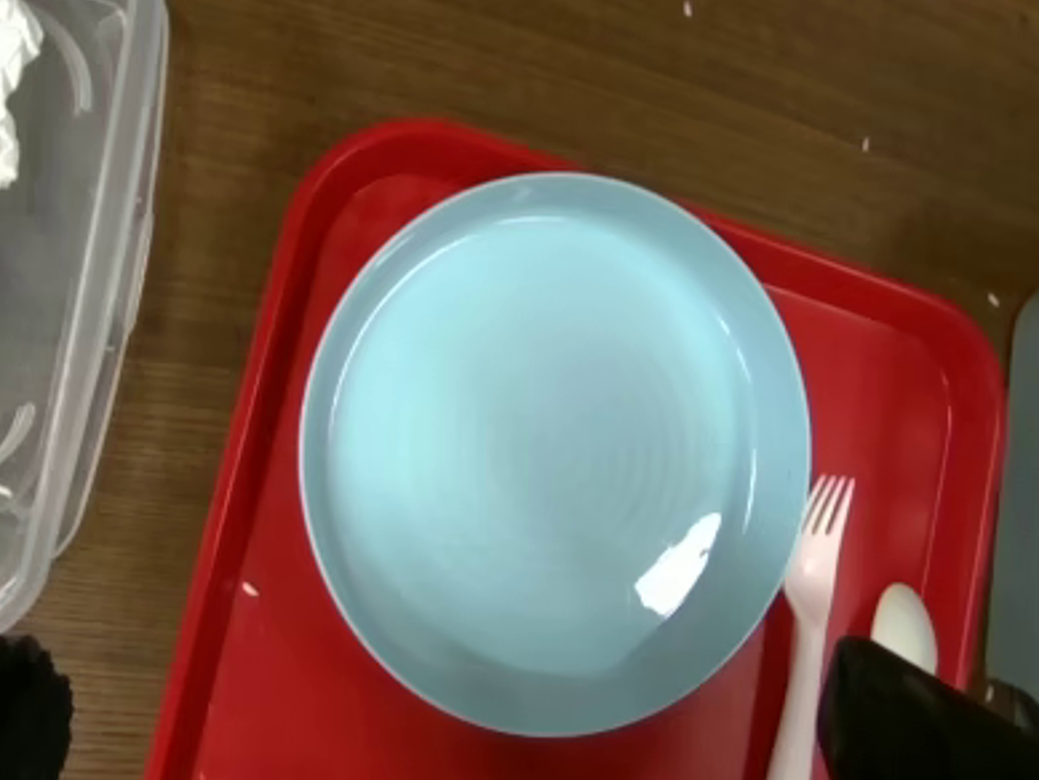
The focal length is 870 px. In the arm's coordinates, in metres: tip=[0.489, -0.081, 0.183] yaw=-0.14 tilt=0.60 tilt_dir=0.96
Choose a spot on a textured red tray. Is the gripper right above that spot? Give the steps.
Textured red tray: at (311, 762)
Where the gripper would land: (265, 521)
Offset right in the image: about 0.016 m
Offset up in the image: about -0.077 m
Image right, in the arm's axes = (cos(yaw), sin(yaw)) = (cos(-0.14), sin(-0.14)) = (0.990, -0.140)
Image up, in the arm's axes = (-sin(yaw), cos(yaw)) = (0.140, 0.990)
Move = offset right * image right + offset up * image up = 0.016 * (0.990, -0.140) + (-0.077) * (0.140, 0.990) = (0.005, -0.078) m
Target = tip + move = (0.489, -0.081) + (0.005, -0.078) = (0.494, -0.159) m
Length of the move = sqrt(0.005^2 + (-0.078)^2) = 0.078 m
Lined up (within 0.02 m)? 0.078 >= 0.02, so no
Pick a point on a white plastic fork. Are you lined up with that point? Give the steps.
White plastic fork: at (807, 586)
Where the gripper would land: (265, 521)
Offset right in the image: about 0.203 m
Offset up in the image: about -0.028 m
Image right, in the arm's axes = (cos(yaw), sin(yaw)) = (cos(-0.14), sin(-0.14)) = (0.990, -0.140)
Image up, in the arm's axes = (-sin(yaw), cos(yaw)) = (0.140, 0.990)
Move = offset right * image right + offset up * image up = 0.203 * (0.990, -0.140) + (-0.028) * (0.140, 0.990) = (0.197, -0.056) m
Target = tip + move = (0.489, -0.081) + (0.197, -0.056) = (0.686, -0.137) m
Length of the move = sqrt(0.197^2 + (-0.056)^2) = 0.205 m
Lined up (within 0.02 m)? 0.205 >= 0.02, so no
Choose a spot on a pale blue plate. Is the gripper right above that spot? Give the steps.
Pale blue plate: at (559, 428)
Where the gripper would land: (265, 521)
Offset right in the image: about 0.101 m
Offset up in the image: about 0.031 m
Image right, in the arm's axes = (cos(yaw), sin(yaw)) = (cos(-0.14), sin(-0.14)) = (0.990, -0.140)
Image up, in the arm's axes = (-sin(yaw), cos(yaw)) = (0.140, 0.990)
Move = offset right * image right + offset up * image up = 0.101 * (0.990, -0.140) + 0.031 * (0.140, 0.990) = (0.104, 0.017) m
Target = tip + move = (0.489, -0.081) + (0.104, 0.017) = (0.593, -0.064) m
Length of the move = sqrt(0.104^2 + 0.017^2) = 0.105 m
Lined up (within 0.02 m)? 0.105 >= 0.02, so no
